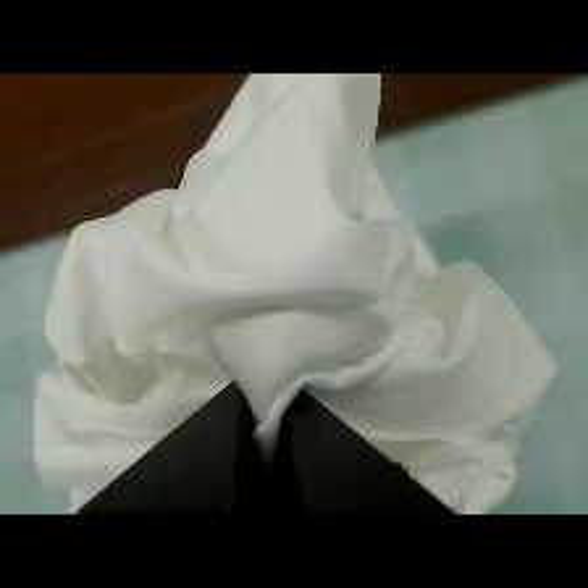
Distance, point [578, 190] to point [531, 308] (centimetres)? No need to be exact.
7 centimetres
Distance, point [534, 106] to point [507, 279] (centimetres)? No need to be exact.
11 centimetres
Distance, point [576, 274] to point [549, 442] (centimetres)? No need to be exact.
10 centimetres
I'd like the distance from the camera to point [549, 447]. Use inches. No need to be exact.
13 inches
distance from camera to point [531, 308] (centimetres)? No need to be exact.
36 centimetres
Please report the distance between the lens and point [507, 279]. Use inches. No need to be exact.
14 inches
